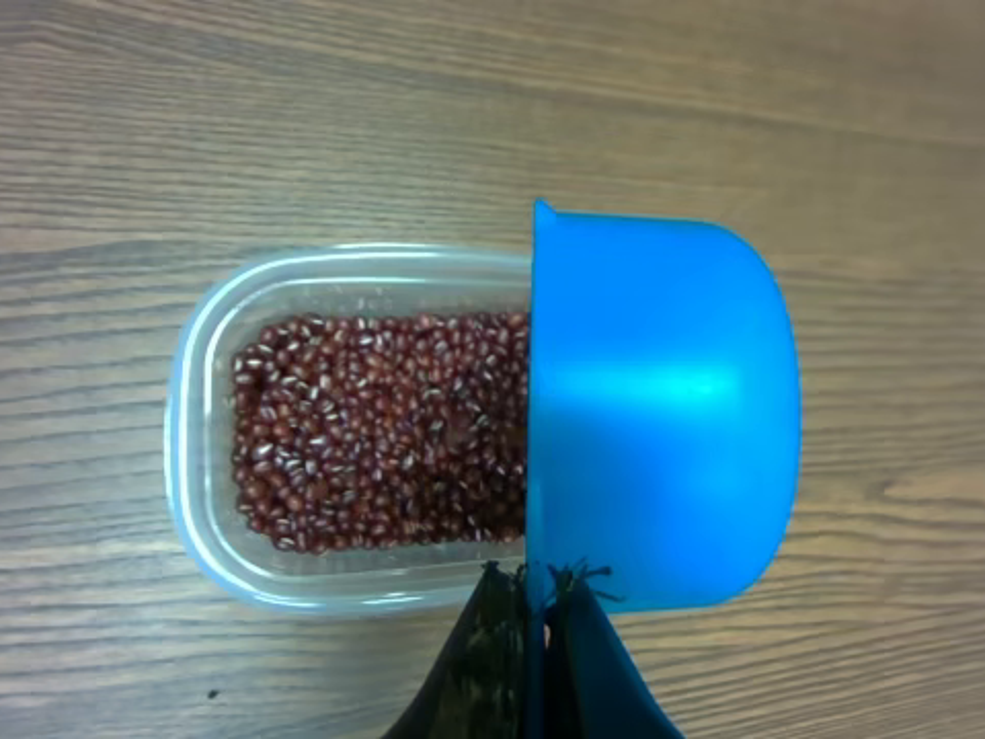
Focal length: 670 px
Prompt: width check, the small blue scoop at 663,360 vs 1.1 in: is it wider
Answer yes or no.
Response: Yes.

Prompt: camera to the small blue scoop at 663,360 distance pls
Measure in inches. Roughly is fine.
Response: 4 in.

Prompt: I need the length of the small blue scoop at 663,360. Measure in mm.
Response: 71 mm.

